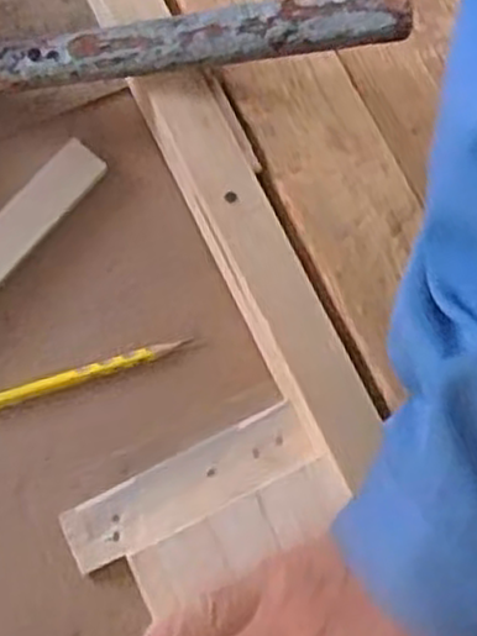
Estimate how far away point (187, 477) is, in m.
0.447
